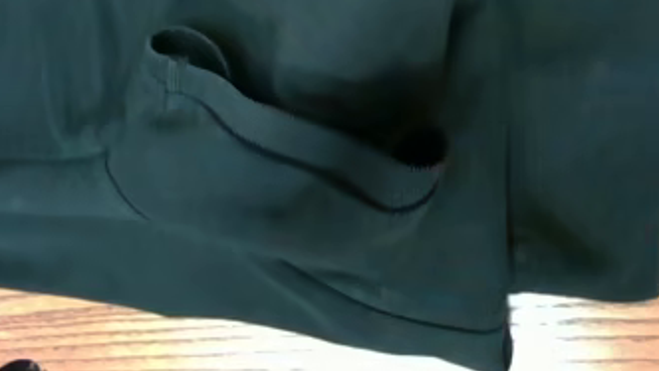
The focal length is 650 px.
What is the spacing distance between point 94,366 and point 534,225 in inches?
9.47

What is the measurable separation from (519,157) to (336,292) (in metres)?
0.097

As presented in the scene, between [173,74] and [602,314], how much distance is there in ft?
0.683

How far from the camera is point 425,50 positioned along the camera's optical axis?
24.2 centimetres

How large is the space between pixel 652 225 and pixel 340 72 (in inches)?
5.49

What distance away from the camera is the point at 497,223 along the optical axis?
26.0cm

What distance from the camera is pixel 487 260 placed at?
0.867ft

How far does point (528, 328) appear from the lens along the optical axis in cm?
28.8

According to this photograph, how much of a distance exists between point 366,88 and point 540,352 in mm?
145

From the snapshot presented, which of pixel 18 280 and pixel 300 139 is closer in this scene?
pixel 300 139

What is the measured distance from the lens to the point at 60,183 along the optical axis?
11.68 inches

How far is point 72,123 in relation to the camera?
0.289 m

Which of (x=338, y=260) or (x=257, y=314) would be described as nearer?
(x=338, y=260)

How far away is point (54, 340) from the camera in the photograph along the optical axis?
0.350 meters

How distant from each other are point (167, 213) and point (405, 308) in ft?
0.359

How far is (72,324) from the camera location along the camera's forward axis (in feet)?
1.125

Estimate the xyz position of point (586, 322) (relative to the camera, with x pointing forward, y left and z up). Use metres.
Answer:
(0.280, -0.113, -0.060)

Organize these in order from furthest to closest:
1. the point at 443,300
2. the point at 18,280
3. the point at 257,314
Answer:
the point at 18,280 > the point at 257,314 > the point at 443,300

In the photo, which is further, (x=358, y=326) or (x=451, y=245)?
(x=358, y=326)

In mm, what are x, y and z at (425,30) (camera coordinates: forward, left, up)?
(240, -37, 58)

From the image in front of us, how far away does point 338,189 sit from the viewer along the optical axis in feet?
0.846

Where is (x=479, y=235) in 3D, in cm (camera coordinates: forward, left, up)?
(26.2, -6.2, -2.0)

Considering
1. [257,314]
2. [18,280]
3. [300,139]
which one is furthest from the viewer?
[18,280]
